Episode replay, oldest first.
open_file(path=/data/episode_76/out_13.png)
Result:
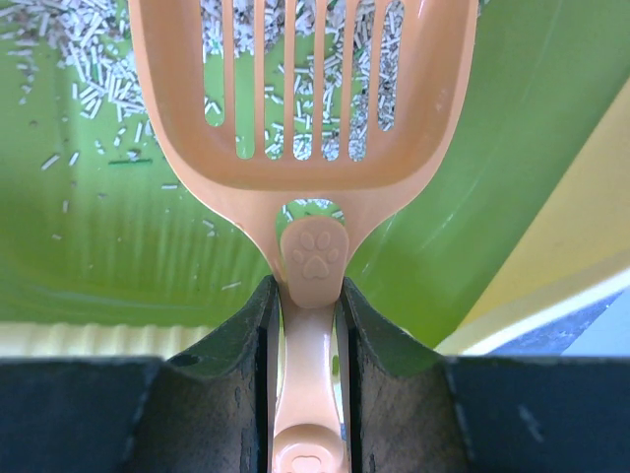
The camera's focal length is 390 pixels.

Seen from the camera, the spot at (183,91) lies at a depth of 0.125 m.
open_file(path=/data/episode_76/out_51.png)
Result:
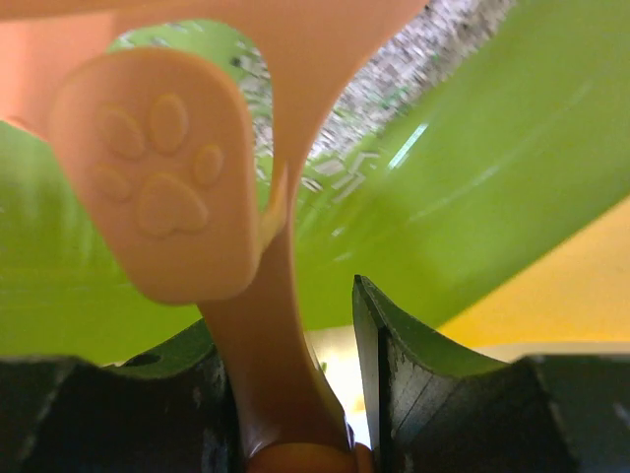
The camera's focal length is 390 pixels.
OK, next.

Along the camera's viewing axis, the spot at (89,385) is 0.037 m out.
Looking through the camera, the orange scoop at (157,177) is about 0.047 m away.
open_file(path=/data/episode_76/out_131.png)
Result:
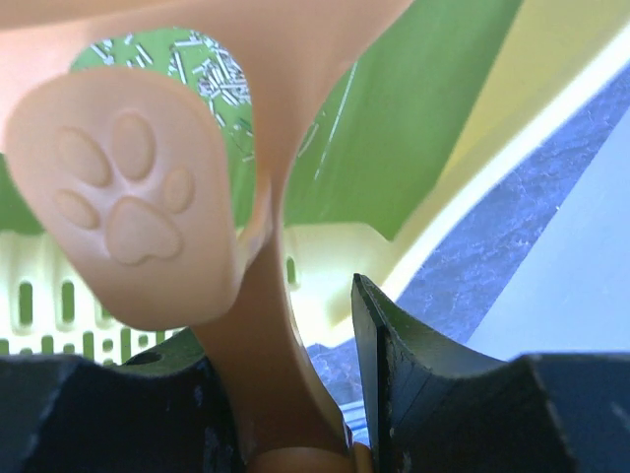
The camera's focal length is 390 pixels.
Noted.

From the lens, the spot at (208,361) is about 0.074 m away.
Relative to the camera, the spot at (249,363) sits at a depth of 0.083 m.
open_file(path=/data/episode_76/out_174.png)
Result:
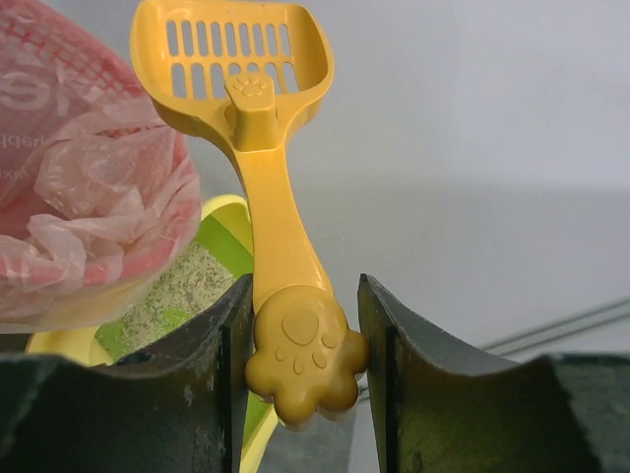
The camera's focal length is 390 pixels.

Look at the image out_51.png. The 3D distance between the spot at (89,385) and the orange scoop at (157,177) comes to 0.024 m.
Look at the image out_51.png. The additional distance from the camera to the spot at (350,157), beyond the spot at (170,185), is 0.137 m.
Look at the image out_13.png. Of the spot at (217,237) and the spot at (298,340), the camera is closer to the spot at (298,340).
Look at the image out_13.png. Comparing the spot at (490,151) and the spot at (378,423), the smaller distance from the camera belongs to the spot at (378,423).
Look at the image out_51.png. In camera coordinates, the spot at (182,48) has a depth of 0.115 m.
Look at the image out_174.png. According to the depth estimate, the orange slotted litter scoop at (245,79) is 0.156 m from the camera.
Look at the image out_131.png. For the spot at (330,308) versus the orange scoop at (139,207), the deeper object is the spot at (330,308).
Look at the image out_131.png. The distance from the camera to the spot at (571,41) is 0.103 m.
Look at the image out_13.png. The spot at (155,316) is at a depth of 0.250 m.
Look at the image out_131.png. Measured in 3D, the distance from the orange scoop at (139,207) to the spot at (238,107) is 0.162 m.
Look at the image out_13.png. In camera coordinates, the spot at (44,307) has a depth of 0.226 m.
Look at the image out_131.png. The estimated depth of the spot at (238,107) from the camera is 0.199 m.
